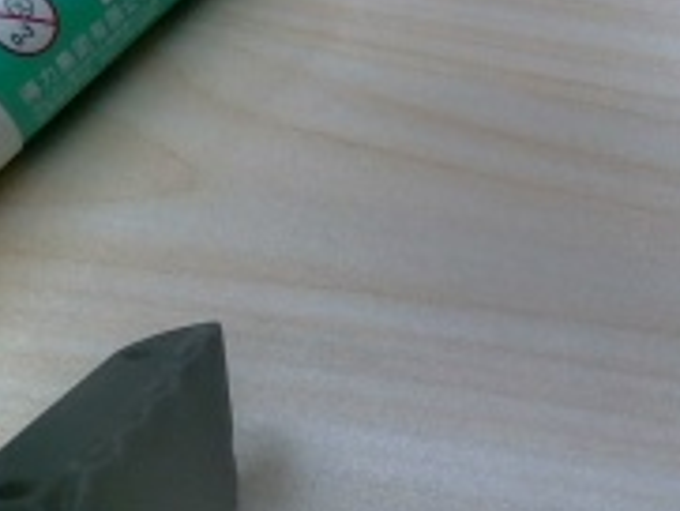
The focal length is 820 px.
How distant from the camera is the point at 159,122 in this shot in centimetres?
14.0

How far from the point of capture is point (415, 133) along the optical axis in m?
0.131

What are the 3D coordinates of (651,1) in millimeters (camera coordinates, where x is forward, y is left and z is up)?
(140, -55, 45)

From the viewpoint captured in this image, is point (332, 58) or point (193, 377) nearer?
point (193, 377)

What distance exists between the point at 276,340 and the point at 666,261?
5.6 cm

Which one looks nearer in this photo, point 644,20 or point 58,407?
point 58,407

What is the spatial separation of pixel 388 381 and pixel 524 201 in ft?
0.115

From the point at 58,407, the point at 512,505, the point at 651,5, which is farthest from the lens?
the point at 651,5

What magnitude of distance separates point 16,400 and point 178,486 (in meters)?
0.046

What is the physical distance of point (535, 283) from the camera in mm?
113

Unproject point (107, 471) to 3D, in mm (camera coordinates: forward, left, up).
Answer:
(67, 18, -17)

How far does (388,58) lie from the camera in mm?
141

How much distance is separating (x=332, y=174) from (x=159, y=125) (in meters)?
0.030

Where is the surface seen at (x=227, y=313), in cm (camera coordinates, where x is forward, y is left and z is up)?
(11.8, 1.5, -0.8)

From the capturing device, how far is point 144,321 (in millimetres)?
119

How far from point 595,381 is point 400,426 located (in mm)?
27

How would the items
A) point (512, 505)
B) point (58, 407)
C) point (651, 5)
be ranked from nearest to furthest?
point (58, 407), point (512, 505), point (651, 5)

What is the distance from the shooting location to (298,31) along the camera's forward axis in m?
0.147

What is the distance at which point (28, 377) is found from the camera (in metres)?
0.117

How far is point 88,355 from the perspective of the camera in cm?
11.8

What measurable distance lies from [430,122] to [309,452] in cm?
5.7

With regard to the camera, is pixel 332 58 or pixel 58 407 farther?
pixel 332 58

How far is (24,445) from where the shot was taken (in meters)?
0.069
